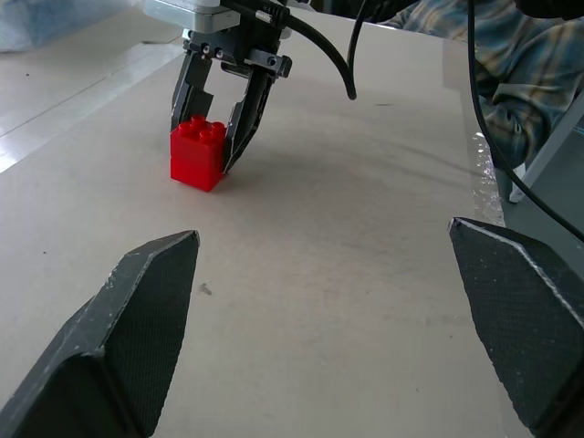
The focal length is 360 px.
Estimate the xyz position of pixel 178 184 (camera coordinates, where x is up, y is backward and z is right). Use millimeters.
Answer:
(24, -250, -79)

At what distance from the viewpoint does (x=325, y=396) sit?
15.8 cm

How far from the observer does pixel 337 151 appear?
0.985ft

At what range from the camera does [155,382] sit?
0.071 m

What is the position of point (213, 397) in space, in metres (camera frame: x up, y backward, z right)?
(-0.076, -0.152, -0.033)

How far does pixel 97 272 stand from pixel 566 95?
0.837m

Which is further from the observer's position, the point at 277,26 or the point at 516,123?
the point at 516,123

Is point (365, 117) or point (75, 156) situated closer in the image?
point (75, 156)

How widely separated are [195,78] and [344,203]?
0.444 ft

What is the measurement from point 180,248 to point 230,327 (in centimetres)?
10.3

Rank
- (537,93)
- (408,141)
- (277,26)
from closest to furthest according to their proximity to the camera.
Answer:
(277,26), (408,141), (537,93)

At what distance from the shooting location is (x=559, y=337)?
6.0 centimetres

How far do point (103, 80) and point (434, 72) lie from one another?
0.384 m

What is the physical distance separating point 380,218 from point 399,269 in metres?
0.044

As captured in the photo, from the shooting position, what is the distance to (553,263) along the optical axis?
0.221 feet

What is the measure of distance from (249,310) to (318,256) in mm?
55

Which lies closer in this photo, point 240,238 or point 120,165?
point 240,238

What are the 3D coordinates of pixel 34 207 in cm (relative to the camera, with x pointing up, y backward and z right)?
(0.8, -22.0, -15.9)

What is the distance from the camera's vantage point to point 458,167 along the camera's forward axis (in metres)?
0.304

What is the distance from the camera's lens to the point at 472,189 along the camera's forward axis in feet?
0.934

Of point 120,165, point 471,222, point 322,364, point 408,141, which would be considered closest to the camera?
point 471,222

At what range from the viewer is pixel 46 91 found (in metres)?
0.321

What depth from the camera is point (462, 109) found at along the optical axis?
385 millimetres
